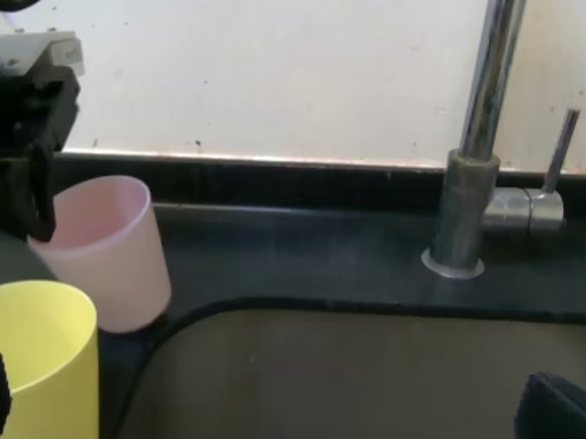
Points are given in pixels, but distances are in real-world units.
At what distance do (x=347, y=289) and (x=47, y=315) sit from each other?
219mm

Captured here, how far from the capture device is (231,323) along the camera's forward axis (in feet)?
1.258

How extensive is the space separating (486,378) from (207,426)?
0.697ft

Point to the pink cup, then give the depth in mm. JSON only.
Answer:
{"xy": [112, 250], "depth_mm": 288}

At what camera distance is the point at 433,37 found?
1.504ft

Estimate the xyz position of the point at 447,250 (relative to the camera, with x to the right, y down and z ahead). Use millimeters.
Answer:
(121, 25, 424)

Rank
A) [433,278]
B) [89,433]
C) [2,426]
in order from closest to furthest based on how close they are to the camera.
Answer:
[2,426]
[89,433]
[433,278]

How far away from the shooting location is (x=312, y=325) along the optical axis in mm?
393

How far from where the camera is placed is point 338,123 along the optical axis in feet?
1.622

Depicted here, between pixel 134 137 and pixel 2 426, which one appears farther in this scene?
pixel 134 137

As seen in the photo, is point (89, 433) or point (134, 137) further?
point (134, 137)

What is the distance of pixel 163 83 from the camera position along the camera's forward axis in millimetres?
482

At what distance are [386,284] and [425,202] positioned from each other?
0.125 m

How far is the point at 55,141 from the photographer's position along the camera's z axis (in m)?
0.257

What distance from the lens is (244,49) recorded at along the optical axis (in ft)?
1.531

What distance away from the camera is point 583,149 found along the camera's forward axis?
1.637ft

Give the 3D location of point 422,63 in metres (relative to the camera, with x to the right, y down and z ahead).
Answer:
(0.113, -0.137, 0.468)

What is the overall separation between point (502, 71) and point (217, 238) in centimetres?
26.2
